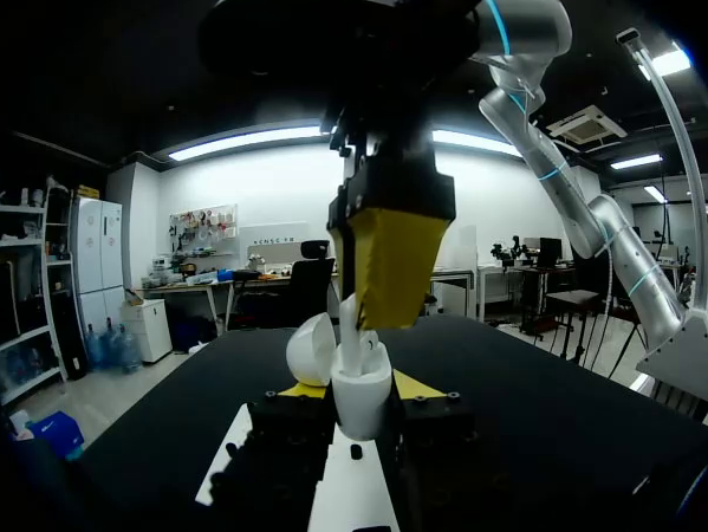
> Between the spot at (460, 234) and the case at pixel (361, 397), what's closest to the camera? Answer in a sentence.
Between the spot at (460, 234) and the case at pixel (361, 397), the lens is nearest to the case at pixel (361, 397).
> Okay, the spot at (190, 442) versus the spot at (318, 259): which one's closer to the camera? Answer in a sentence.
From the camera's viewpoint, the closer of the spot at (190, 442) and the spot at (318, 259) is the spot at (190, 442).
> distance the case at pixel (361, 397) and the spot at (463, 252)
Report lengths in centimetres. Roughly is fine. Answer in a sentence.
The vector from the case at pixel (361, 397) to the spot at (463, 252) has a length of 310 centimeters.
